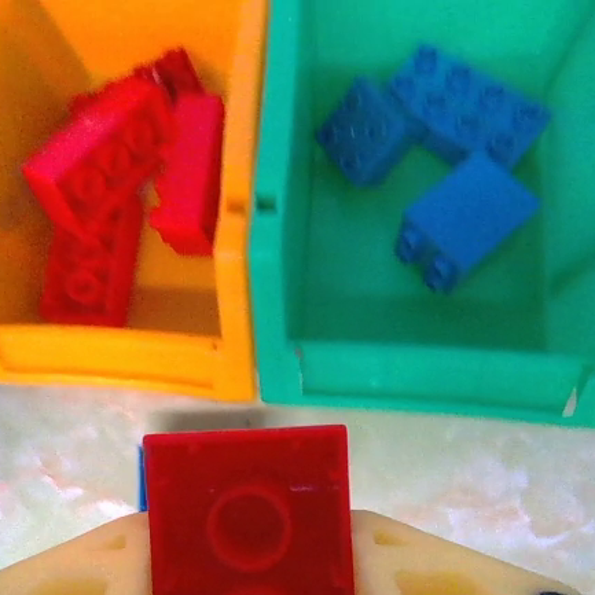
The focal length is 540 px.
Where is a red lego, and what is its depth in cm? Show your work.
Location: (248, 504)
Opposite edges: (151, 551), (351, 542)
Size in the image = sqrt((351 - 151)^2 + (551 - 542)^2) = 200 px
Physical size: about 2.9 cm
Depth = focal length * physical size / size in the image = 540 * 2.9 / 200 = 7.8 cm
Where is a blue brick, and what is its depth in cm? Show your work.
Location: (472, 113)
Opposite edges: (395, 77), (526, 150)
Size in the image = sqrt((526 - 395)^2 + (150 - 77)^2) = 150 px
Physical size: about 6.2 cm
Depth = focal length * physical size / size in the image = 540 * 6.2 / 150 = 22.3 cm
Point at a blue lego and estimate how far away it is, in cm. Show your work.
Location: (472, 212)
Opposite edges: (432, 188), (490, 252)
Size in the image = sqrt((490 - 432)^2 + (252 - 188)^2) = 86 px
Physical size: about 3.2 cm
Depth = focal length * physical size / size in the image = 540 * 3.2 / 86 = 20.1 cm
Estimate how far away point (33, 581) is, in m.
0.070
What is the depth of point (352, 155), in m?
0.220
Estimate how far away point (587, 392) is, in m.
0.169
